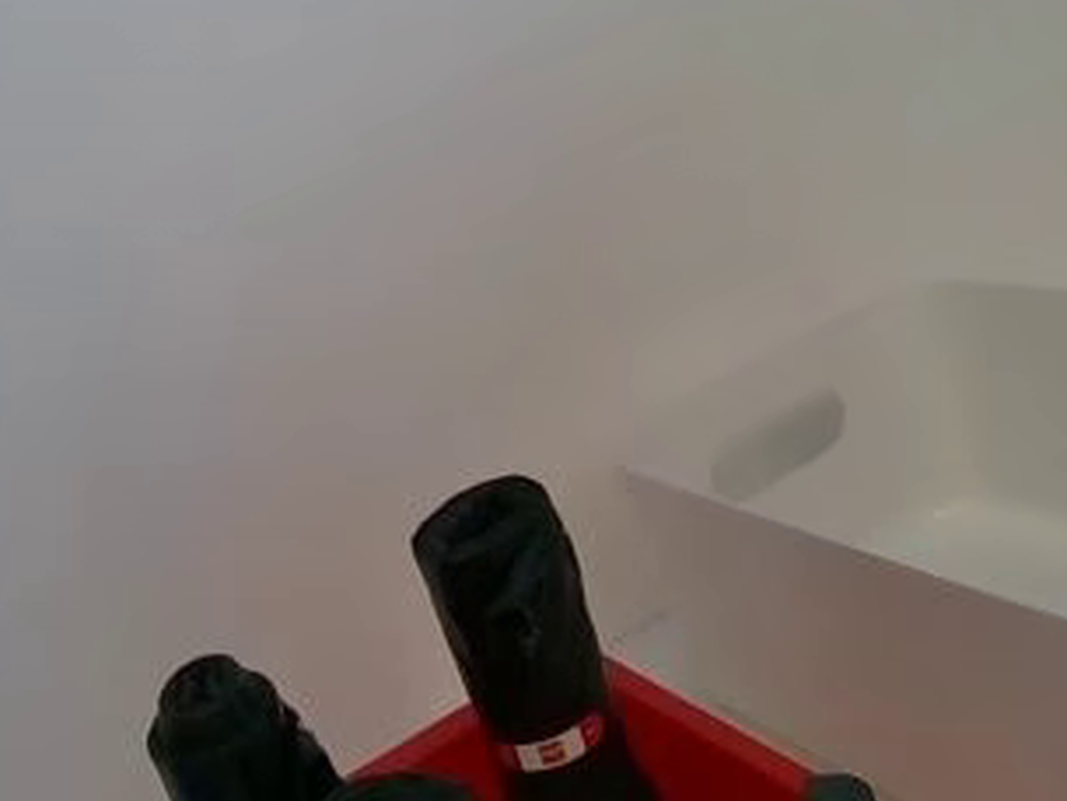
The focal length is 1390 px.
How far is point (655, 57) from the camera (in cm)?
59.1
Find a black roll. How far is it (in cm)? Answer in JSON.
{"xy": [495, 550], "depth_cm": 39.2}
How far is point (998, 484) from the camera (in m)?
0.618
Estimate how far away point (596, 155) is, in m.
0.584
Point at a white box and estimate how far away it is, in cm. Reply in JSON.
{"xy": [914, 512], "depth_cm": 63.3}
